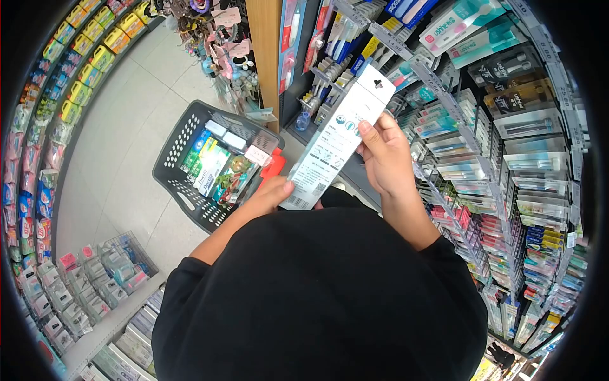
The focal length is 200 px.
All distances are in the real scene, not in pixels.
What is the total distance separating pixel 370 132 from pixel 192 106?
2.465 ft

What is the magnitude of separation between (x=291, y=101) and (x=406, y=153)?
752mm

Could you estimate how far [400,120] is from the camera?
2.241 feet

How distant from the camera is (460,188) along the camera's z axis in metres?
0.533

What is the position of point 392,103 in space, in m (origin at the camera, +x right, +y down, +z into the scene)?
(0.343, -0.340, 0.590)

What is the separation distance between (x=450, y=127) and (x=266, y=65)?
532mm

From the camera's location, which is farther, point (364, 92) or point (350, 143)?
point (350, 143)

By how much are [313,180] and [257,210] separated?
85mm

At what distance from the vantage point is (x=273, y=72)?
0.449 meters

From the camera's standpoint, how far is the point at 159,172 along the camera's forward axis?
26.53 inches

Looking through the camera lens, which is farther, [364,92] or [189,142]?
[189,142]

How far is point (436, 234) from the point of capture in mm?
259

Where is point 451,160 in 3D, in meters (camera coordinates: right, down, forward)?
(0.507, -0.122, 0.488)

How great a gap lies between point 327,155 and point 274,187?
0.265 feet

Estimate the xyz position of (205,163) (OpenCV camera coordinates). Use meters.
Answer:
(-0.444, -0.159, 0.847)

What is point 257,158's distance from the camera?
87.2 cm

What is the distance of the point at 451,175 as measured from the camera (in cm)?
52.4

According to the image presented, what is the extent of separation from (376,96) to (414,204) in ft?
0.491

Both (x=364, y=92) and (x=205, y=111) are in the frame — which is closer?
(x=364, y=92)

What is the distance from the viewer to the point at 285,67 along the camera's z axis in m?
0.436

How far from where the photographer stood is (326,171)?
25.0 cm
